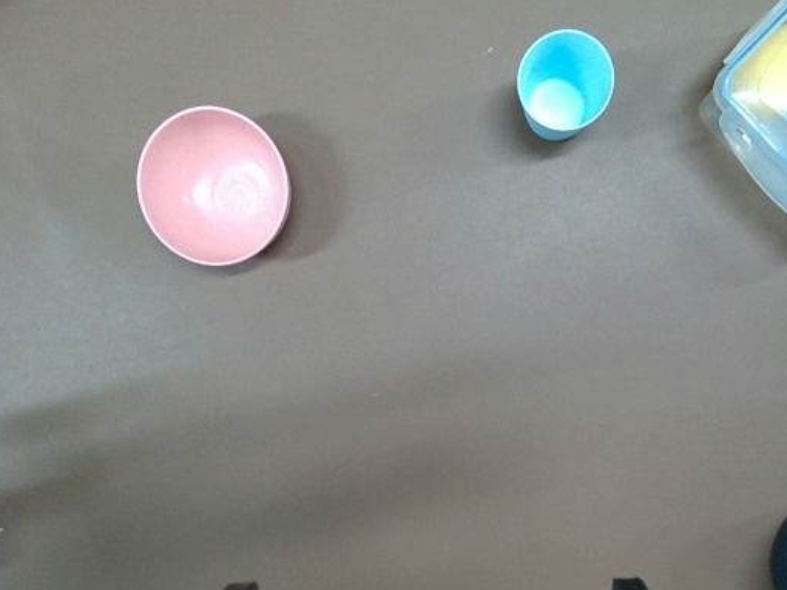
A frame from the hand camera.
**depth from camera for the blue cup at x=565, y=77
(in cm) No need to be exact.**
Approx. 54cm

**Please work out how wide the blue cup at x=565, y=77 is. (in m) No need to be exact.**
Approx. 0.08m

